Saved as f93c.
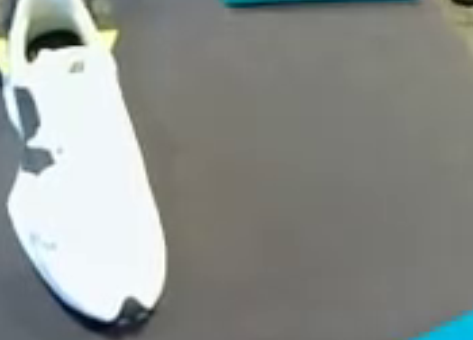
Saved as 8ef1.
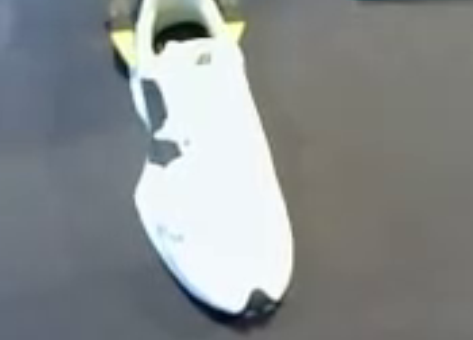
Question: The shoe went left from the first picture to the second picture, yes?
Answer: no

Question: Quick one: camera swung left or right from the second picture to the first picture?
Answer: right

